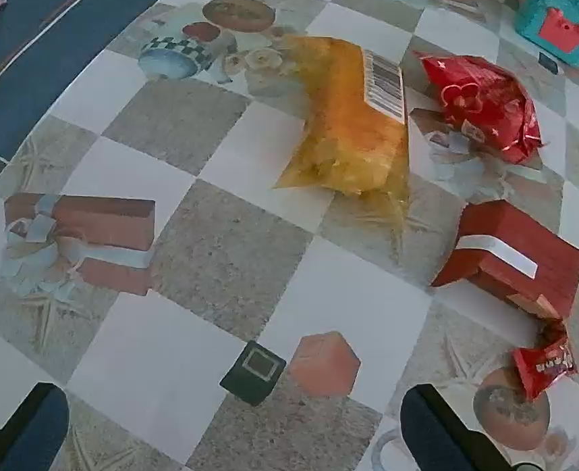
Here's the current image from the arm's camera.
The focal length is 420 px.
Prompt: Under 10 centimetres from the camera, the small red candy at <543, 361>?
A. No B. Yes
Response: A.

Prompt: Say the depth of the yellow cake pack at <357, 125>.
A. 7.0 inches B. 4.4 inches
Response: A.

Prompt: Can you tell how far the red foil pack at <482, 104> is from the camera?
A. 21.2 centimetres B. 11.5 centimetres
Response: A.

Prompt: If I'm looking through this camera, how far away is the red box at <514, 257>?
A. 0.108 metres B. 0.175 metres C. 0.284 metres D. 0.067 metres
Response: B.

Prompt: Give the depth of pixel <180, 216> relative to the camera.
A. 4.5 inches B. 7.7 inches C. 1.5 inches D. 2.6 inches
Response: B.

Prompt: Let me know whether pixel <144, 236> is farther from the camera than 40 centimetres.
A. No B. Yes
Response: A.

